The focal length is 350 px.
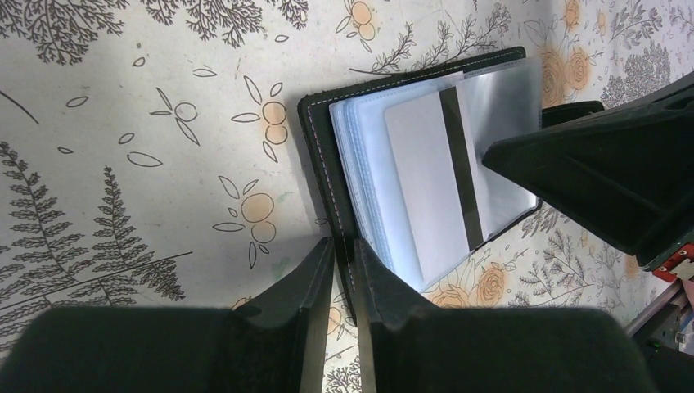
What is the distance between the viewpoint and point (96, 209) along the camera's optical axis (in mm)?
107

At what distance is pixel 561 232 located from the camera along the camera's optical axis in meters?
0.259

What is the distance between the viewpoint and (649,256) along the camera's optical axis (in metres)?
0.152

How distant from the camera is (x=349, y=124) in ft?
0.449

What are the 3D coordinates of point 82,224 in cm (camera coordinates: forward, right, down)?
(10.5, -8.1, 0.7)

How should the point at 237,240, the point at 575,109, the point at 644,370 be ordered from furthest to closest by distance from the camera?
the point at 575,109, the point at 237,240, the point at 644,370

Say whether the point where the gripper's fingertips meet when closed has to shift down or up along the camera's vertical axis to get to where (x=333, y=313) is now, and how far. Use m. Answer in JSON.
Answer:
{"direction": "down", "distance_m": 0.032}

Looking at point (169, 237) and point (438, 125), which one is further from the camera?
point (438, 125)

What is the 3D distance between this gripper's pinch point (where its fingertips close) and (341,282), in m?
0.020

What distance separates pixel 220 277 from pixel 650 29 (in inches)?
16.31

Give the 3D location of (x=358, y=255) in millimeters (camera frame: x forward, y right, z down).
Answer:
(121, 3, 19)

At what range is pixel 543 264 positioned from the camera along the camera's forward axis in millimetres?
248

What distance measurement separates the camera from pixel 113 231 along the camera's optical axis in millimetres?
110

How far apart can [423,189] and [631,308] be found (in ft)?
1.067

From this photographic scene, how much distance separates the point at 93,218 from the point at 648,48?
0.433 m

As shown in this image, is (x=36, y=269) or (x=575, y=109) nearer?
(x=36, y=269)

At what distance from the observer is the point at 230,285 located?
0.131 m

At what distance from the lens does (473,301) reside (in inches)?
8.24

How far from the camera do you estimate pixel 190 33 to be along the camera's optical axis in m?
0.117

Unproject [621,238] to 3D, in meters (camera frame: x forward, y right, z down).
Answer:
(0.162, 0.127, 0.018)

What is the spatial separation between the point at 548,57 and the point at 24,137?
27.3 cm

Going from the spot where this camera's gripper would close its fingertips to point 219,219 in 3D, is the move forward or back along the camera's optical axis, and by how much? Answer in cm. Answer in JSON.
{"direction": "back", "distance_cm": 2.2}

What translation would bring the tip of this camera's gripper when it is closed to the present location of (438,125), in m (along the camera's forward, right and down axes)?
(0.015, 0.044, -0.054)

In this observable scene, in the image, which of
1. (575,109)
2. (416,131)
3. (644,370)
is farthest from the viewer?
(575,109)

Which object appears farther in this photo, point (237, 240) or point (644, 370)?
point (237, 240)

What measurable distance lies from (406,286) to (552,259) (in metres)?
0.212

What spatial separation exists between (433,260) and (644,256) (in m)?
0.093
